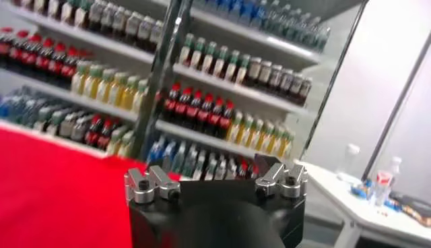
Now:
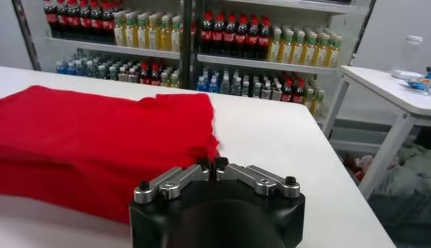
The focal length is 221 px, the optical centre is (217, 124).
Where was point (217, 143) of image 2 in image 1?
hidden
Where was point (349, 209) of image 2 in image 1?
out of view
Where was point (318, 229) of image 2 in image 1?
out of view
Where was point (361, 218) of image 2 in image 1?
out of view
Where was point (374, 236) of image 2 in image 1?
out of view
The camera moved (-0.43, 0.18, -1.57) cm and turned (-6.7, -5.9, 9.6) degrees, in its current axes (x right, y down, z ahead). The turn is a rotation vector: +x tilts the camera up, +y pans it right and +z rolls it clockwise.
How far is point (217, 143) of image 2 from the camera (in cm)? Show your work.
In image 1: hidden, so can't triangulate
Depth by eye ≈ 43.1 cm
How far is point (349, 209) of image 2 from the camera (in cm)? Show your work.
In image 1: out of view, so can't triangulate
Depth by eye ≈ 33.1 cm
